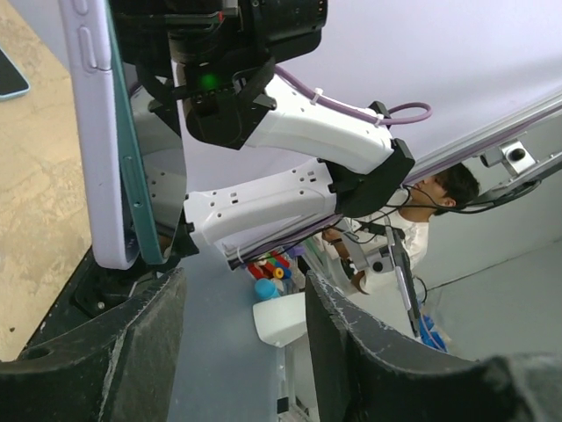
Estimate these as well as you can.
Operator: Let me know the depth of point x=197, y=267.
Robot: From where the picture was taken, point x=197, y=267 is about 73.7 centimetres away.
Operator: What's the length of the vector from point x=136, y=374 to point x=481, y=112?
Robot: The distance from point x=136, y=374 to point x=481, y=112 is 79.9 centimetres.
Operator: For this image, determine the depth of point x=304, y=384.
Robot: From the lens, point x=304, y=384 is about 108.3 centimetres away.
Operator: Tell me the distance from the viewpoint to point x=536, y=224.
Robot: The camera is separated from point x=536, y=224 by 278.3 centimetres.
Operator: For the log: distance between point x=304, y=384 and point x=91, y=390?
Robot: As the crow flies, point x=304, y=384 to point x=91, y=390 is 112.6 centimetres.
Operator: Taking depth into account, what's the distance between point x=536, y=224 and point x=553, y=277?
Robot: The direct distance between point x=536, y=224 and point x=553, y=277 works out to 39.2 centimetres.
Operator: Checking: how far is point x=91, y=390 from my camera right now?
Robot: Point x=91, y=390 has a depth from the camera of 6.3 centimetres.
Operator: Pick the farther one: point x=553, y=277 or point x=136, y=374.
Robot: Of the pair point x=553, y=277 and point x=136, y=374, the one farther out is point x=553, y=277.
